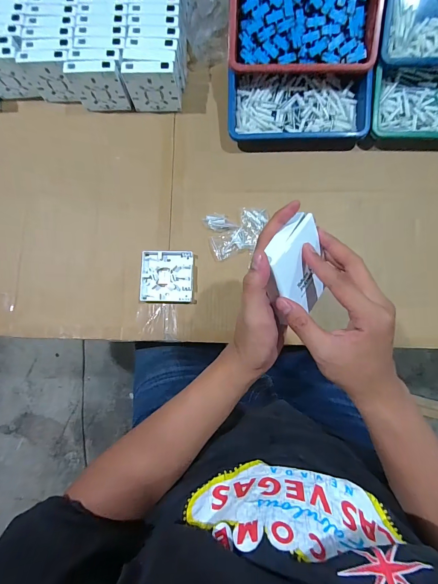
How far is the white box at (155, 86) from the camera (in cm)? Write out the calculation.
Edge pixels: (125, 86), (181, 86)
True size ≈ 9.7 cm
Apparent size = 181 - 125 = 56 px
Focal length ≈ 300 px
Distance = focal length * true size / apparent size = 300 * 9.7 / 56 = 52.0 cm
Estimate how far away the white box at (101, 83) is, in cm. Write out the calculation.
Edge pixels: (64, 63), (131, 110)
True size ≈ 14.4 cm
Apparent size = sqrt((131 - 64)^2 + (110 - 63)^2) = 82 px
Distance = focal length * true size / apparent size = 300 * 14.4 / 82 = 52.7 cm
